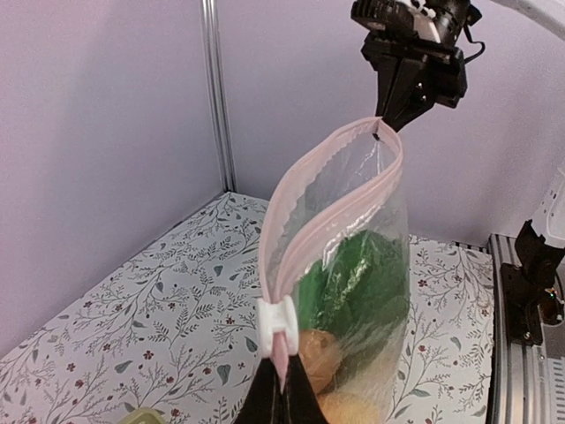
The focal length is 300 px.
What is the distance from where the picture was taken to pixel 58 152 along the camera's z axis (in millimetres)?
436

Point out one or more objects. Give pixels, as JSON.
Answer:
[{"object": "white slider", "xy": [278, 328]}, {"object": "pink zipper", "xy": [331, 208]}]

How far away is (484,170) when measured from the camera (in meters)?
0.54

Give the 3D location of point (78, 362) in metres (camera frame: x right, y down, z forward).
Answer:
(-0.326, 0.250, 0.367)

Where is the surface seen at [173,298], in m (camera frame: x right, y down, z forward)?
(-0.191, 0.162, 0.502)

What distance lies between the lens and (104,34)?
45.1 centimetres

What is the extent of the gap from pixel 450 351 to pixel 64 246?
690 mm

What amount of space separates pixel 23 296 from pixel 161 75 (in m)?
0.55

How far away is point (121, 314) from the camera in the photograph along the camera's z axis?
46.3 centimetres

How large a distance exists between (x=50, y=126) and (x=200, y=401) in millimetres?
503

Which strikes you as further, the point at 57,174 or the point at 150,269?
the point at 150,269

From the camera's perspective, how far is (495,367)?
1.044 feet

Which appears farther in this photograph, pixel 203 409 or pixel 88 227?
pixel 88 227

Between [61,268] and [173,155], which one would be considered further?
[173,155]

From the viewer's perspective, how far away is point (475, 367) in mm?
328

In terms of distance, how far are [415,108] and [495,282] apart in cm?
42.4

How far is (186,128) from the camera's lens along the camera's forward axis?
71.5 cm

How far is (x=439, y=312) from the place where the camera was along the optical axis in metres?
0.43
